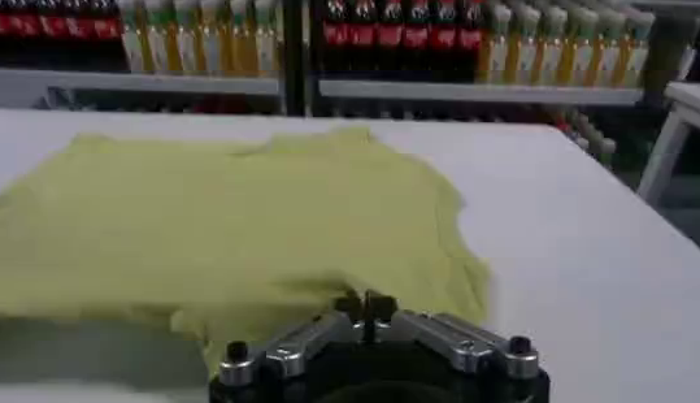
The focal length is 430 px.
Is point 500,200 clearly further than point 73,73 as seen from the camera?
No

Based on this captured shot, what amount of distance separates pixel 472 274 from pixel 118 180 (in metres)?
0.410

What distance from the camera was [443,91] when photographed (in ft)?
3.872

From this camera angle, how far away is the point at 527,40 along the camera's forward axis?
3.719 ft

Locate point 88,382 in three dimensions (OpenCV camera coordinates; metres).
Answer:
(-0.171, 0.118, 0.277)

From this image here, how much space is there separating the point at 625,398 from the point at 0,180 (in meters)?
0.666

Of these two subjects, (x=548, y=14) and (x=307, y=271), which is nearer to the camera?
(x=307, y=271)

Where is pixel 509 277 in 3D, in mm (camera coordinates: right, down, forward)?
(145, 69, 386)

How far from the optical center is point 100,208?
451mm

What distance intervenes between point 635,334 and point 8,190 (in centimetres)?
62.6

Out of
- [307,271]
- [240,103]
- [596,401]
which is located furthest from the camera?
[240,103]

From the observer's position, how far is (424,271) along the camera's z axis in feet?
1.259

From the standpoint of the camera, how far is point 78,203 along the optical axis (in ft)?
1.495

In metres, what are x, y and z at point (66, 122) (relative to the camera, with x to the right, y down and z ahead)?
(-0.450, -0.124, 0.686)

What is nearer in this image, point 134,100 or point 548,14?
point 548,14

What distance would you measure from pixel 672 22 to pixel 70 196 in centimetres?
134.5

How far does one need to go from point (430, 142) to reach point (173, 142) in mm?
379

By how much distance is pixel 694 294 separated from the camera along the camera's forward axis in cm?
37.2

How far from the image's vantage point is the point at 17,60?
47.64 inches

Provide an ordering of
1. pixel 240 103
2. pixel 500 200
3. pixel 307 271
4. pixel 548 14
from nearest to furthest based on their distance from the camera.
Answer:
pixel 307 271 < pixel 500 200 < pixel 548 14 < pixel 240 103

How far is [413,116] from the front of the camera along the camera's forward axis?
1360 mm

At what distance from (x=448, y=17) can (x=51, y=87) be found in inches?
52.22

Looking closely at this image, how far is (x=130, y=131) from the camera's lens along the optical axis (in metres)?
0.659
